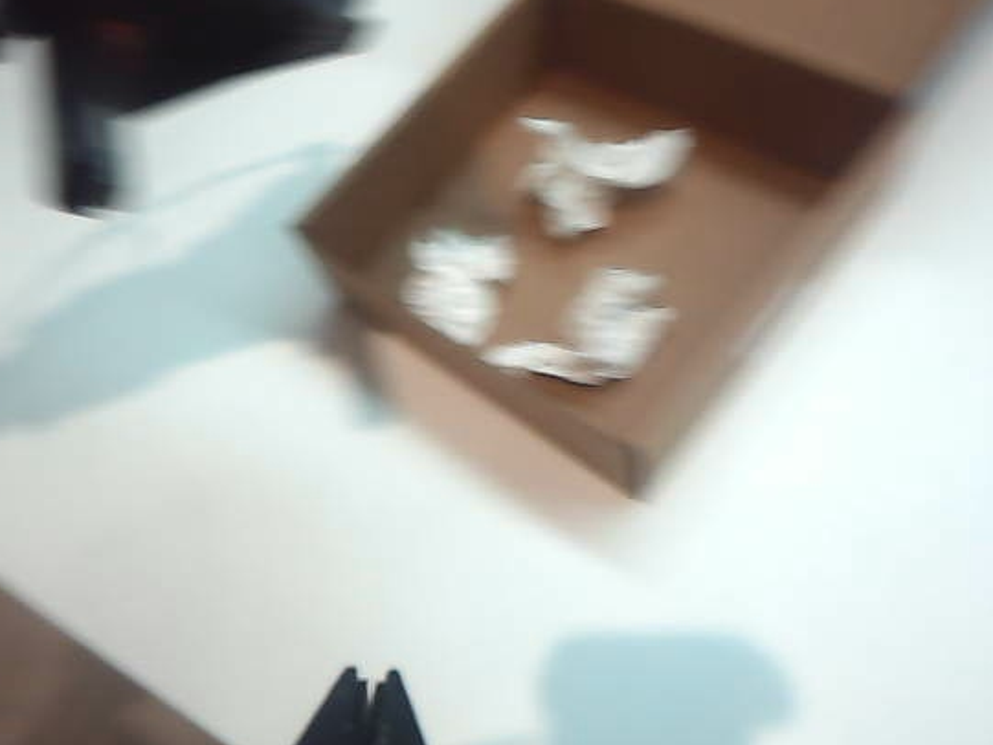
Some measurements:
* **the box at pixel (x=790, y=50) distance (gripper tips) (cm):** 35.4
